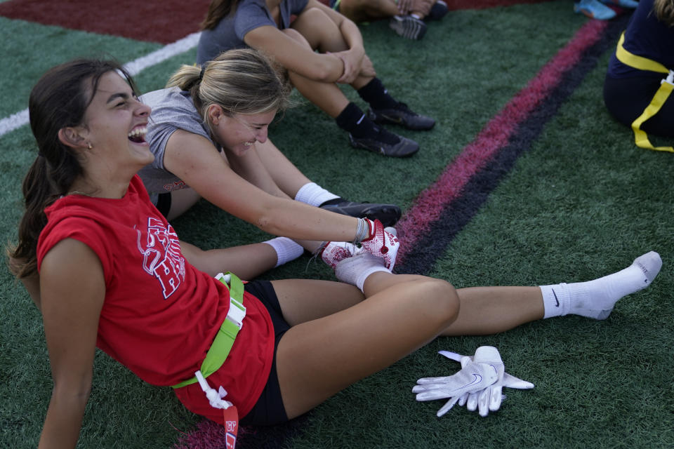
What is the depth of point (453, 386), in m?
1.68
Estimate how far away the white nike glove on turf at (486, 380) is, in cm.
168.2
